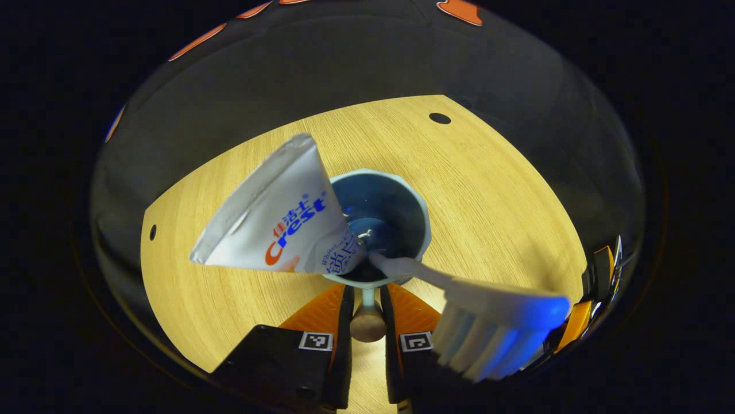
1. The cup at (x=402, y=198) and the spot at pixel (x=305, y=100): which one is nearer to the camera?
the cup at (x=402, y=198)
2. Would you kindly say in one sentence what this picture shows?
It shows a gripper at a wooden table, by a cup that holds a toothpaste tube and a toothbrush.
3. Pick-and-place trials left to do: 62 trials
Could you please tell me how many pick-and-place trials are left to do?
There are 62 trials left to do.
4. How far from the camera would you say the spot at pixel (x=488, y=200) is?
approximately 10.6 in
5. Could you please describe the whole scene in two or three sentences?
A wide-angle view looks down on a light wood-grain table with dark surroundings. A cup with a blue interior holds a white Crest toothpaste tube and a toothbrush with its bristles sticking out. The black and orange jaws of a gripper reach in from the bottom edge, on either side of the cup's handle.
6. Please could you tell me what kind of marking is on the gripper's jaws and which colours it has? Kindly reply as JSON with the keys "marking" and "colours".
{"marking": "square fiducial tags", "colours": ["black", "white"]}
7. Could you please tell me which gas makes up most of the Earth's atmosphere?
Nitrogen
